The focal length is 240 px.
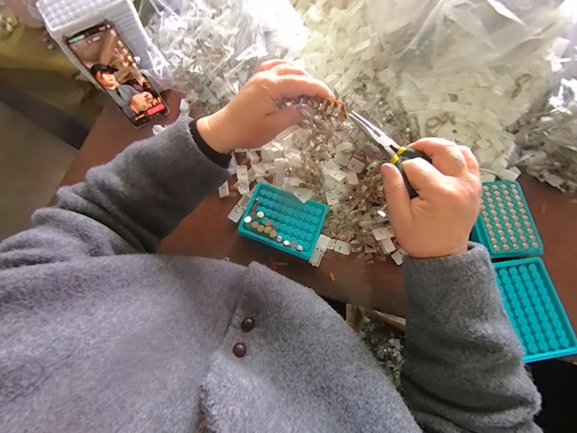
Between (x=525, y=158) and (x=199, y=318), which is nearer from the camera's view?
(x=199, y=318)

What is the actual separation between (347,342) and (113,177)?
0.315 metres

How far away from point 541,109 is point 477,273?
0.464 m

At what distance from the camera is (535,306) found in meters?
0.359

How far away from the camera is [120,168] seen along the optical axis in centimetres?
29.0

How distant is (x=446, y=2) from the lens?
0.353 m

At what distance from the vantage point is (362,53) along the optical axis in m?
0.469

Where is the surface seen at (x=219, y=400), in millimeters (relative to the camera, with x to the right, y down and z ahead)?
(-42, 112, 148)

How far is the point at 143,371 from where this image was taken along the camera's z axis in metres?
0.195

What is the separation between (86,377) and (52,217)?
18.6cm

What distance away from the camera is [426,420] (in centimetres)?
23.3

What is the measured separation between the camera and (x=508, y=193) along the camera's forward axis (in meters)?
0.421

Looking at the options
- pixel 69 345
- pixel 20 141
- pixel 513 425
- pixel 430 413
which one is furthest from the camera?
pixel 20 141

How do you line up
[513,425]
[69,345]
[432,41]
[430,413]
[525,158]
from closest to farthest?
1. [69,345]
2. [513,425]
3. [430,413]
4. [432,41]
5. [525,158]

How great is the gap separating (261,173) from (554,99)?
0.514 metres

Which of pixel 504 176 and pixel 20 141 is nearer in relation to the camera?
pixel 504 176

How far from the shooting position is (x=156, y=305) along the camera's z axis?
9.35 inches

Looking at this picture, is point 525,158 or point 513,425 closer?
point 513,425

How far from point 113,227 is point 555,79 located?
2.552ft

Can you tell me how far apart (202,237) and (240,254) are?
7.6 cm

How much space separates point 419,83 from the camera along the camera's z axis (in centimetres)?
44.7

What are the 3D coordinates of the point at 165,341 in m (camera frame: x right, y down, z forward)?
(-0.114, 0.116, 0.226)

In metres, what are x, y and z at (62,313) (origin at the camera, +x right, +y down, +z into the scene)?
(-0.178, 0.076, 0.192)
